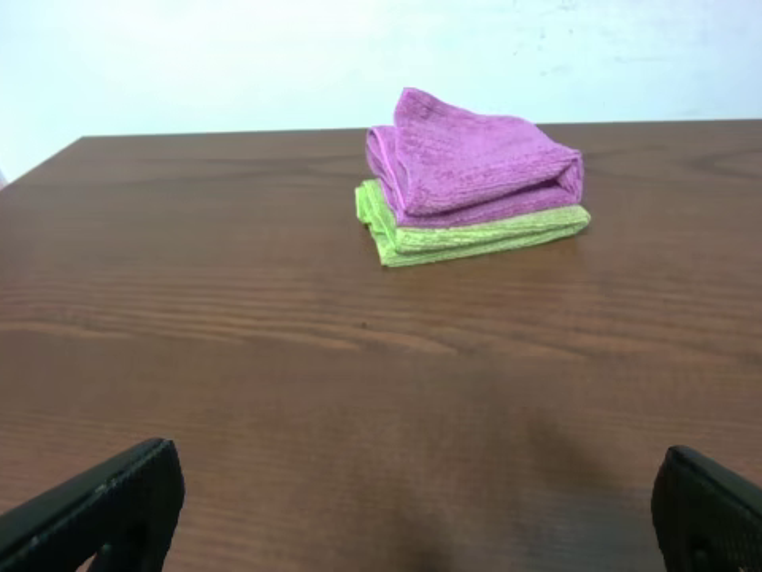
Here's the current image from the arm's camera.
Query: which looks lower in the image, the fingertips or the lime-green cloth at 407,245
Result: The fingertips are lower in the image.
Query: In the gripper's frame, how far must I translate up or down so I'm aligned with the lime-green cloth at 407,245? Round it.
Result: The up/down offset of the lime-green cloth at 407,245 from the tool axis, in gripper coordinates, is 6 cm down.
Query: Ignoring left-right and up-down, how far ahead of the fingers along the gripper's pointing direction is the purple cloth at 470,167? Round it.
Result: The forward offset of the purple cloth at 470,167 from the gripper's fingertips along the gripper's axis is 29 cm.
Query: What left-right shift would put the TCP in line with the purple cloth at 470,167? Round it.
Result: The off-center distance of the purple cloth at 470,167 from the gripper centerline is 4 cm to the right.
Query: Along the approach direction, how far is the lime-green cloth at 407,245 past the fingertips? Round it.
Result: To be level with the lime-green cloth at 407,245, the gripper must still advance 27 cm.
